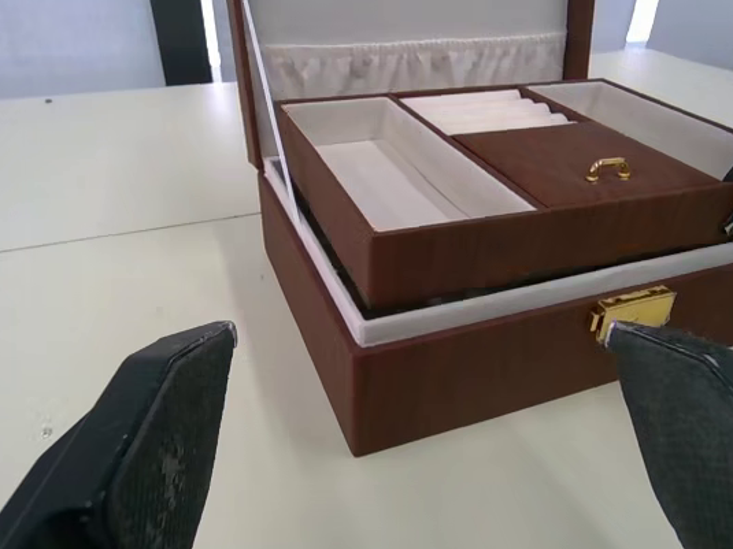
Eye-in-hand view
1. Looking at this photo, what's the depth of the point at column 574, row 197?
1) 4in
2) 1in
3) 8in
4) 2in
3)
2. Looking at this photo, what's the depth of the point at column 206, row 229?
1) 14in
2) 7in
1)
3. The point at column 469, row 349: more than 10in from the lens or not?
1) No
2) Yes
1)
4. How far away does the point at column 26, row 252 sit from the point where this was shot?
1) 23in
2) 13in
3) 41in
2)
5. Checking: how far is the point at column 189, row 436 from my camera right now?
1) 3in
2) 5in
1)
